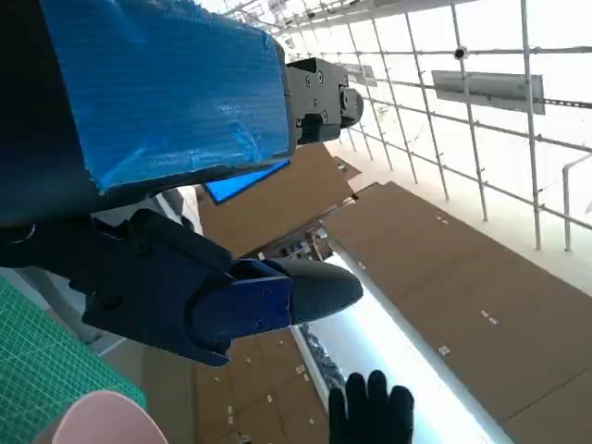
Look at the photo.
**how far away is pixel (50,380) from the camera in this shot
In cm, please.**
41.3 cm

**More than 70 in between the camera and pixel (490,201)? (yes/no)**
Yes

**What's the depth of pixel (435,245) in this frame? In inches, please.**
109.4 in

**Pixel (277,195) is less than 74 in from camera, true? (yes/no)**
No

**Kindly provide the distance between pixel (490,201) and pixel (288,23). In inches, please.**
139.1 in

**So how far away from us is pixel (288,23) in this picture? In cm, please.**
494.0 cm

